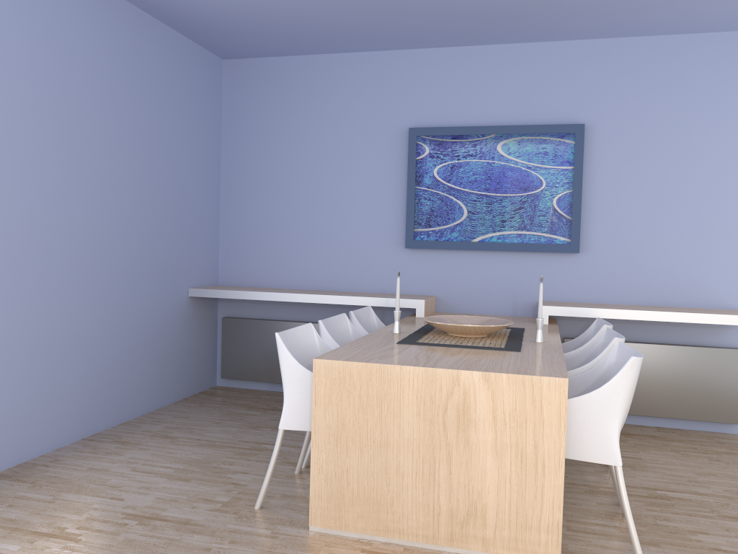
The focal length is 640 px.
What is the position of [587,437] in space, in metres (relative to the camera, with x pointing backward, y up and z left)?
(-2.50, -0.63, -0.86)

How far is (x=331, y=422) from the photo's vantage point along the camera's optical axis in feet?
8.57

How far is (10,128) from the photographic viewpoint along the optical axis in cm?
320

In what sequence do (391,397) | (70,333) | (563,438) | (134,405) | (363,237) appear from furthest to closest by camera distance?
(363,237) → (134,405) → (70,333) → (391,397) → (563,438)

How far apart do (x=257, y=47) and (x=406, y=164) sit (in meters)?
1.46

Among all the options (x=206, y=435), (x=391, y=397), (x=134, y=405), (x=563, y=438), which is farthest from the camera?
(x=134, y=405)

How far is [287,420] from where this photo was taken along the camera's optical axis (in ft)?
9.29

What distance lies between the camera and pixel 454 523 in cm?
249

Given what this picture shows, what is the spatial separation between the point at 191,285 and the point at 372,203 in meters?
1.53

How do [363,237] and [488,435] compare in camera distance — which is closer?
[488,435]

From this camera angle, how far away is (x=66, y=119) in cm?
357

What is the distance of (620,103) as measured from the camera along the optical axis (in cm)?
446

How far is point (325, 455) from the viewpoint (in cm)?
262

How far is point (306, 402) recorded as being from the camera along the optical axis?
2804 mm

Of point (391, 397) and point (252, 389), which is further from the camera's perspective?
point (252, 389)

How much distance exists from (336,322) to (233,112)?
239 centimetres

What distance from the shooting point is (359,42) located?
472 centimetres

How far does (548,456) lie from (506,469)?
0.17 m

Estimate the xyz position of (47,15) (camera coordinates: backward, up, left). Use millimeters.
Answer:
(-3413, 1395, 1714)

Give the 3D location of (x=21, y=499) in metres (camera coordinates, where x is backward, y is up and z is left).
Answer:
(-2.89, -1.00, 1.57)

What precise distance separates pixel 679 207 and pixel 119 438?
12.9 feet

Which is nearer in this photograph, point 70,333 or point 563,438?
point 563,438

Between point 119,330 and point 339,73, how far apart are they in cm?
253
